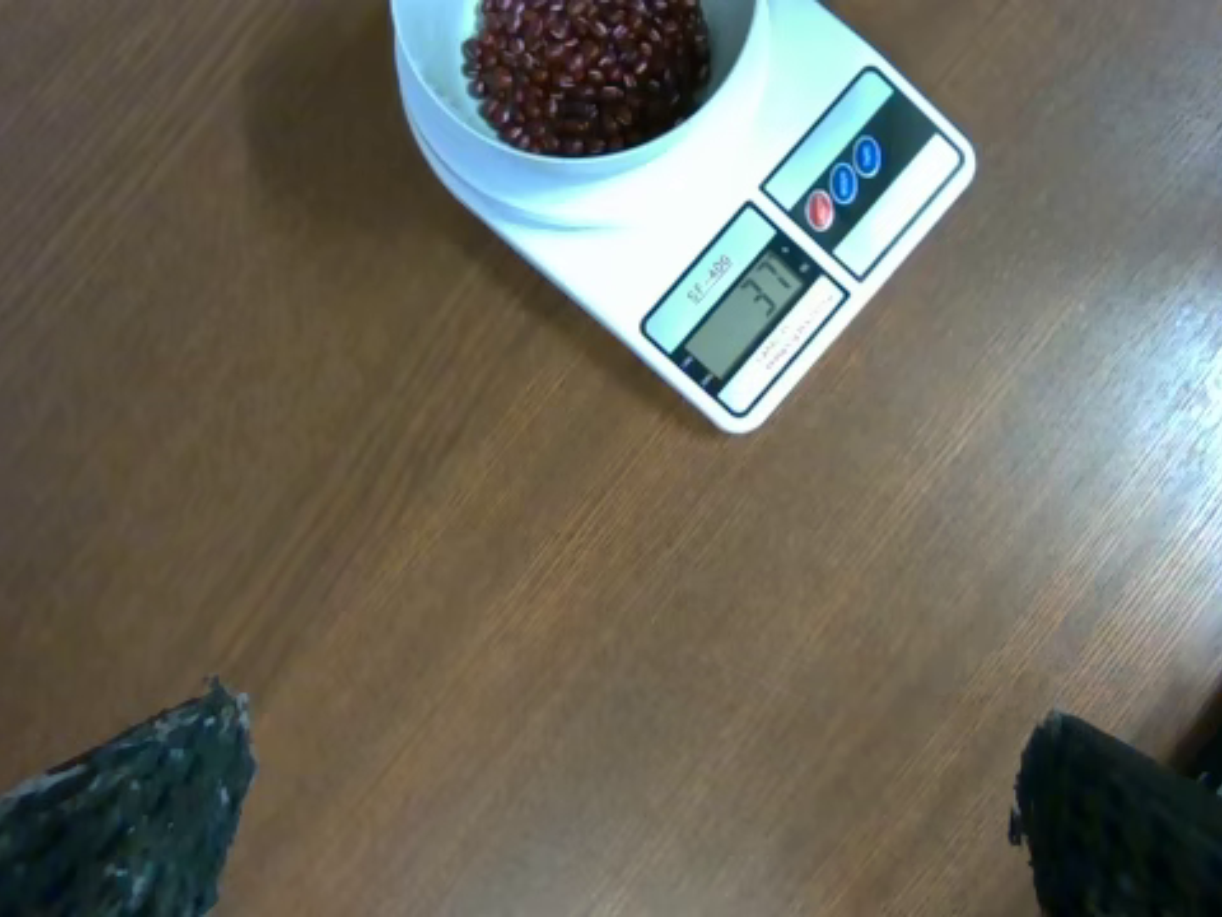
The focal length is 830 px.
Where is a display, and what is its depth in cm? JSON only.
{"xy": [762, 294], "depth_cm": 32.9}
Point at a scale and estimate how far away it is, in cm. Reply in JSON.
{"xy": [724, 250], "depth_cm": 32.7}
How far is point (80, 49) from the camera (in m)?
0.36
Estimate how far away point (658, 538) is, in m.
0.34
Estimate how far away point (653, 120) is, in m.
0.30
